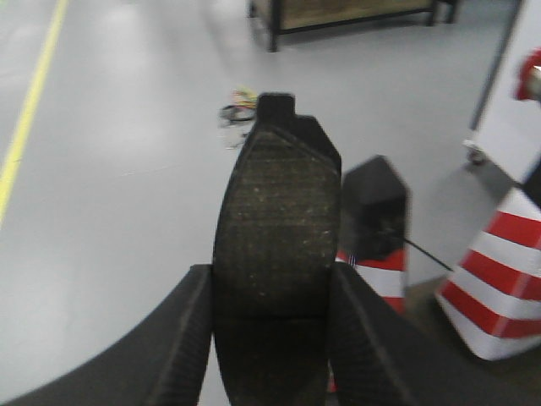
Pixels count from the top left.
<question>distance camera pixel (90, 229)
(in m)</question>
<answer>Approximately 1.520 m</answer>
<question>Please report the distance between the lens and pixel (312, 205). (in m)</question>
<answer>Approximately 0.112 m</answer>
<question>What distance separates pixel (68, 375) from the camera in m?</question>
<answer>Approximately 0.069 m</answer>
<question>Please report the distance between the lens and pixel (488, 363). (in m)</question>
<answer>Approximately 1.024 m</answer>
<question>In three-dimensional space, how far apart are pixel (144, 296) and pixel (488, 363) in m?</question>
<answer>Approximately 0.959 m</answer>
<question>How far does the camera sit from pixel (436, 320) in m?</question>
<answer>Approximately 1.150 m</answer>
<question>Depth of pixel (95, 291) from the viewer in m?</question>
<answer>Approximately 1.318 m</answer>
